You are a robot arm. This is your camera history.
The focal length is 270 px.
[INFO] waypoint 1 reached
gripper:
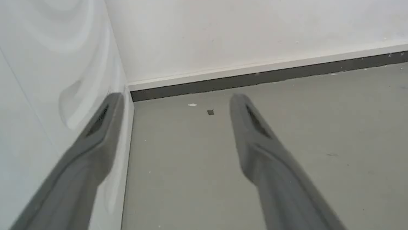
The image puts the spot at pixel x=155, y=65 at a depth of 0.760 metres.
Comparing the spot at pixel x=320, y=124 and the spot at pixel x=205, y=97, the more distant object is the spot at pixel x=205, y=97.
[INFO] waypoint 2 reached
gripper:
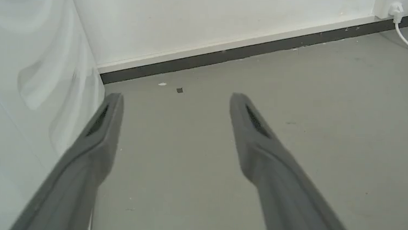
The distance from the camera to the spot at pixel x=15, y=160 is 0.282 metres.
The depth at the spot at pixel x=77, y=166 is 0.075 metres.
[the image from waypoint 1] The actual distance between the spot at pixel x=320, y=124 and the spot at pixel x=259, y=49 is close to 0.255 metres.
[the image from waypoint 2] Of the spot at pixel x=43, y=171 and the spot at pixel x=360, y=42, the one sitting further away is the spot at pixel x=360, y=42.
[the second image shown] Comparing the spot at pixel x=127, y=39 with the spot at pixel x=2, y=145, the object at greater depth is the spot at pixel x=127, y=39.
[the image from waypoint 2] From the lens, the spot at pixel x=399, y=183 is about 0.549 metres away.
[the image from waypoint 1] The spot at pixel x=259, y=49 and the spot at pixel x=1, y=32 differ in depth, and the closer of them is the spot at pixel x=1, y=32.
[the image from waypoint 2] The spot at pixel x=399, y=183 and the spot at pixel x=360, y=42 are 0.504 metres apart.
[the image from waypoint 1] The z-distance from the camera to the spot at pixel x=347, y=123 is 0.705 metres.
